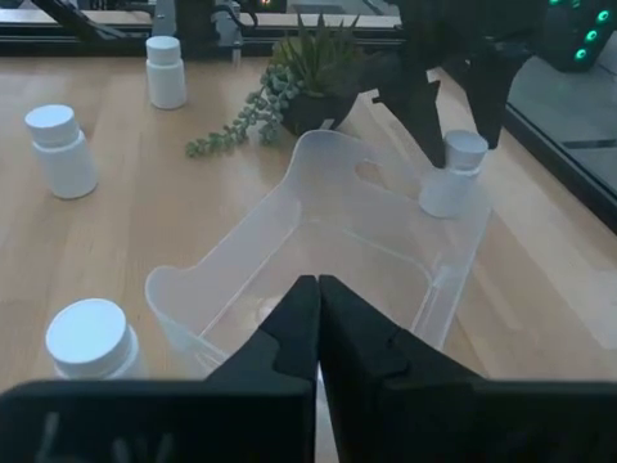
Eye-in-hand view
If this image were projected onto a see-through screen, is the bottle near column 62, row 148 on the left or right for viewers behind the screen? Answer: Right
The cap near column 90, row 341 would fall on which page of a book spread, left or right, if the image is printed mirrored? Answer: Right
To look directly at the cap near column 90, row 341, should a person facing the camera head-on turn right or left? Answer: Right
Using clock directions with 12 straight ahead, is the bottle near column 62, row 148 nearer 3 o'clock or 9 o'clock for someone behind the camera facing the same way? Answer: 9 o'clock
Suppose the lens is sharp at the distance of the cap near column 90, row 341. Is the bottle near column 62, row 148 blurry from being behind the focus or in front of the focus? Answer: Behind the focus
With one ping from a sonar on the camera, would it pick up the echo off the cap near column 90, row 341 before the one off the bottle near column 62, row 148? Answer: Yes
